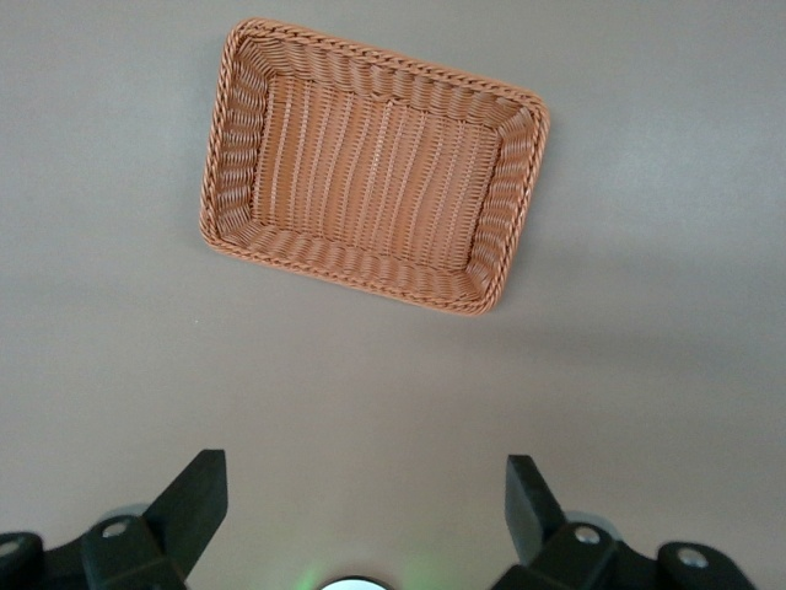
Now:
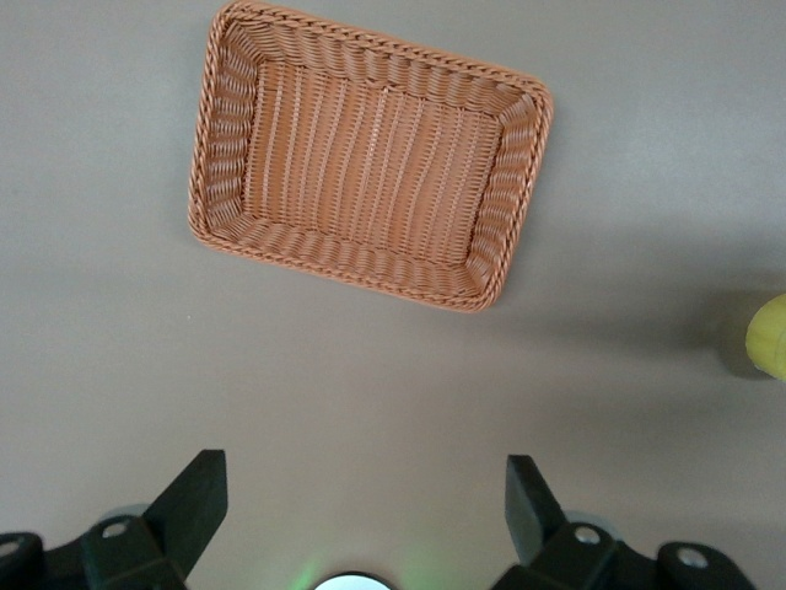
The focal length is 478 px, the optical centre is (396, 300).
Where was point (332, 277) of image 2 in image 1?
[337, 281]
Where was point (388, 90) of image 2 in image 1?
[392, 103]
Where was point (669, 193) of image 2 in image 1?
[661, 202]
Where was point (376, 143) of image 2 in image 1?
[380, 153]
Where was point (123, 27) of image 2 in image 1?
[140, 43]
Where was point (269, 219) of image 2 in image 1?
[277, 226]
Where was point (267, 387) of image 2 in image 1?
[272, 391]
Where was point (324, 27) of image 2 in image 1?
[333, 44]
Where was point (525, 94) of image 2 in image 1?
[522, 107]
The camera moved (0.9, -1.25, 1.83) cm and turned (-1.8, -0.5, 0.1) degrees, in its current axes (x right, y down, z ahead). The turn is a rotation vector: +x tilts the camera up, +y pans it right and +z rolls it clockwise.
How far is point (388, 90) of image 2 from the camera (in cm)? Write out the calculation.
In image 1: (392, 103)
Lens distortion: small
With the camera's turn undone = (392, 103) rotated by (1.8, 0.5, -0.1) degrees = (396, 85)
Disparity in x = 396 - 388 = 8 px, too small to triangulate
Depth by eye ≈ 51.7 cm
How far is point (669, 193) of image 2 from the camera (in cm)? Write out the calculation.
In image 1: (661, 202)
Lens distortion: small
With the camera's turn undone = (661, 202) rotated by (1.8, 0.5, -0.1) degrees = (668, 185)
Disparity in y = 185 - 193 = -8 px, too small to triangulate
Depth by eye ≈ 53.6 cm
